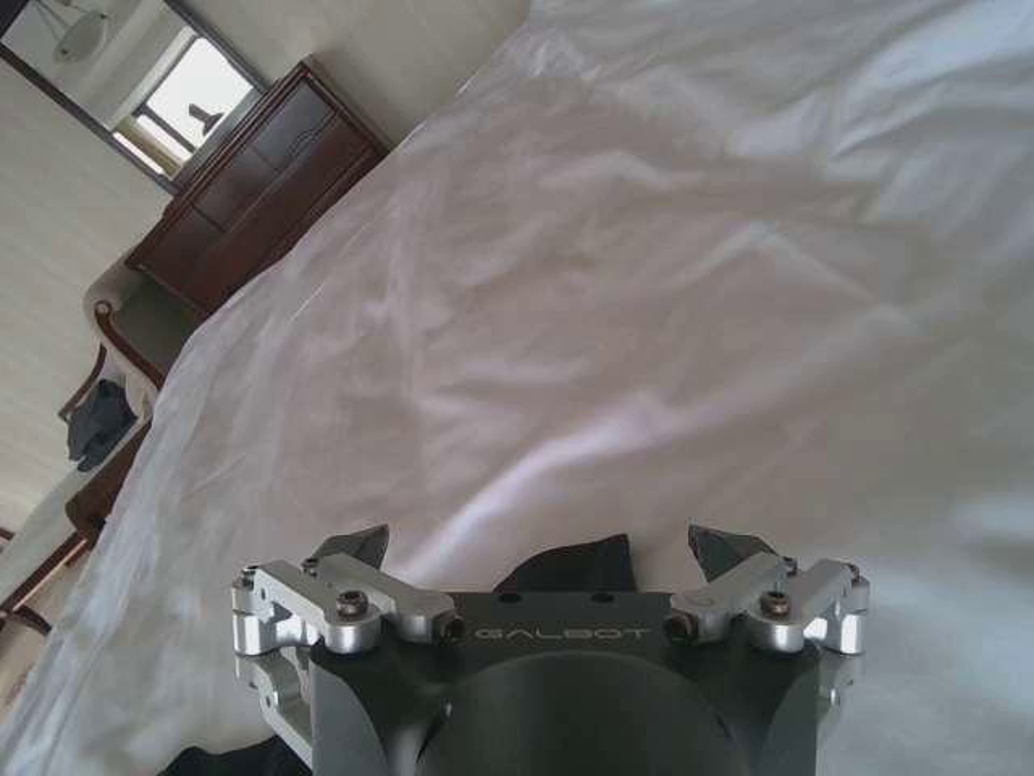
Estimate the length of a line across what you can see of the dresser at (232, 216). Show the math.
True size ≈ 112.2 cm
Edges: (164, 285), (344, 105)
Size in pixels = sqrt((344 - 164)^2 + (285 - 105)^2) = 255 px
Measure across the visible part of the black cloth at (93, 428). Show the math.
True size ≈ 41.6 cm
Edges: (70, 458), (123, 392)
Size in pixels = sqrt((123 - 70)^2 + (458 - 392)^2) = 85 px
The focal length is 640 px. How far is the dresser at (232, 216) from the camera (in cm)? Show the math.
Distance = focal length * true size / size in pixels = 640 * 112.2 / 255 = 281.6 cm
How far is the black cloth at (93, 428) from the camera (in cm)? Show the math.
Distance = focal length * true size / size in pixels = 640 * 41.6 / 85 = 313.2 cm
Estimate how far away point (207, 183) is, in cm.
262.3
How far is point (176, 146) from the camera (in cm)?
289.8
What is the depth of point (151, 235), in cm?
268.7
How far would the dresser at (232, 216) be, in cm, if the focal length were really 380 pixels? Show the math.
Distance = focal length * true size / size in pixels = 380 * 112.2 / 255 = 167.2 cm
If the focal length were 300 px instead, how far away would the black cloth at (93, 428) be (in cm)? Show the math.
Distance = focal length * true size / size in pixels = 300 * 41.6 / 85 = 146.8 cm
